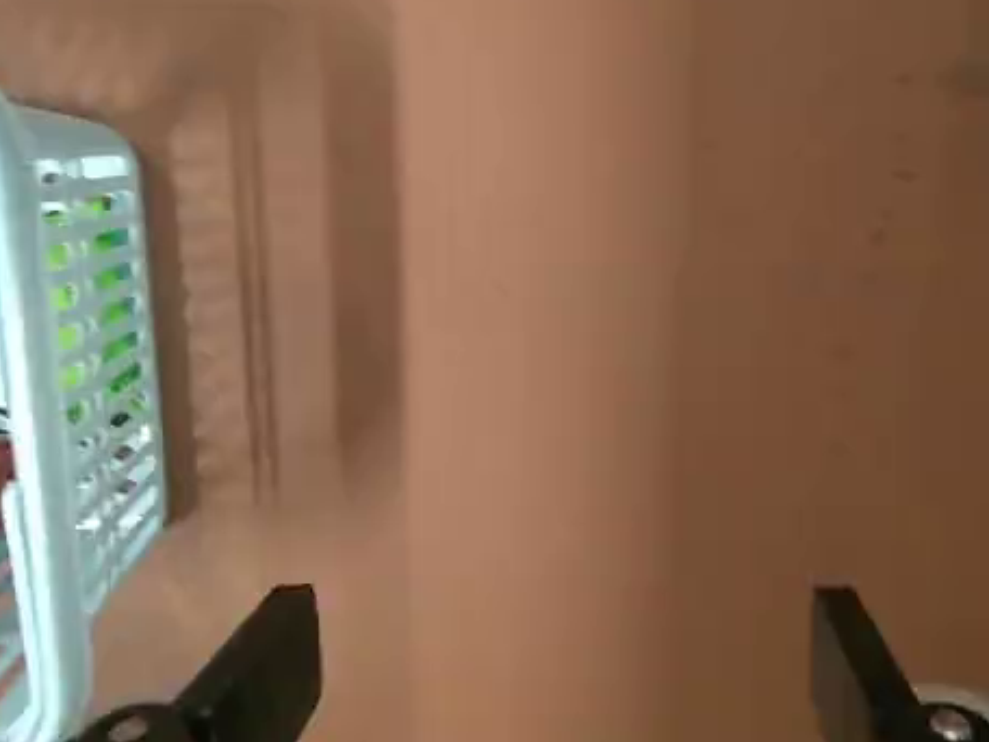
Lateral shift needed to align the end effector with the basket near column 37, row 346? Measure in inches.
left: 8.6 in

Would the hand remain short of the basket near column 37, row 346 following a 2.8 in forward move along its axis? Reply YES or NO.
YES

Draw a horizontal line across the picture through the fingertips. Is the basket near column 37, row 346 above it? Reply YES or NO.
YES

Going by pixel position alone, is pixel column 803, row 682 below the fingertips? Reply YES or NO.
YES

